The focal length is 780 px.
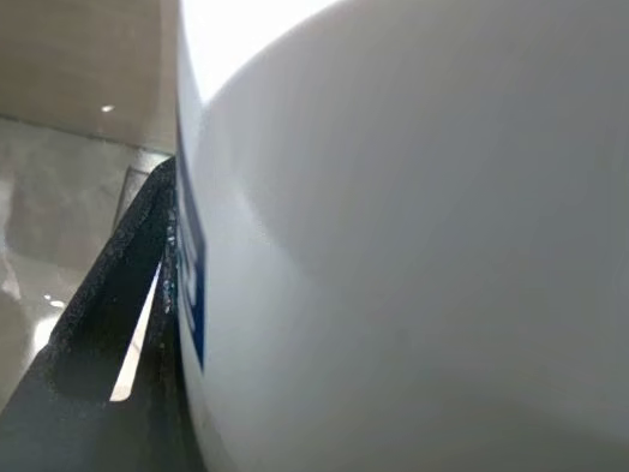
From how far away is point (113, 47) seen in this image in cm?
63.6

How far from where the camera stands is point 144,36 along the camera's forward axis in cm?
62.2

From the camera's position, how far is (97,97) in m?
0.70

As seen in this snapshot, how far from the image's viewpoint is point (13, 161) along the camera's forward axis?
734 millimetres

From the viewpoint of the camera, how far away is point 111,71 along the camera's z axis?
66.5cm
